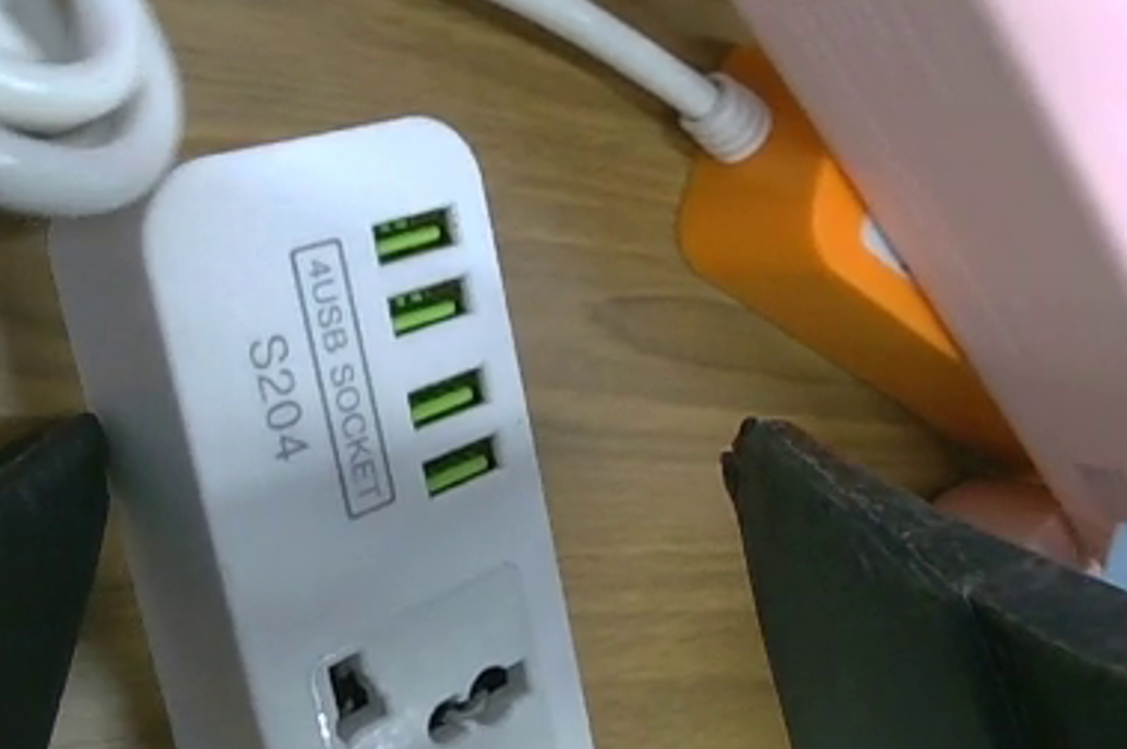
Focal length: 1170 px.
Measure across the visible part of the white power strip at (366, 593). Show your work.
Real size ≈ 5.4 cm
Endpoints: (149, 637), (554, 556)
Size in the image = √((554 − 149)² + (637 − 556)²) = 413 px
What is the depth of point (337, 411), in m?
0.139
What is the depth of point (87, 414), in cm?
14.5
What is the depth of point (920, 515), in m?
0.107
